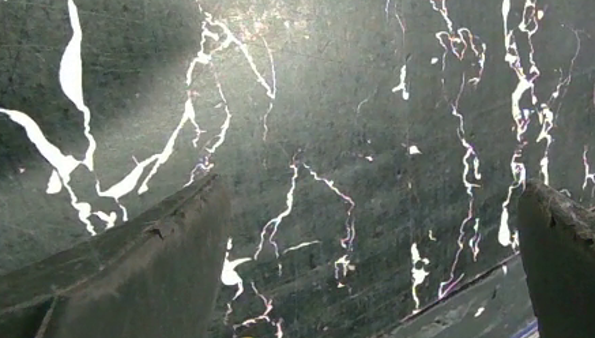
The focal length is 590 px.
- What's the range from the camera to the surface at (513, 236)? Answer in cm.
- That's 34.1 cm.
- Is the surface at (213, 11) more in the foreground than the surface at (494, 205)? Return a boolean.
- True
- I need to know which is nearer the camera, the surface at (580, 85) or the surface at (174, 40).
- The surface at (174, 40), I think.
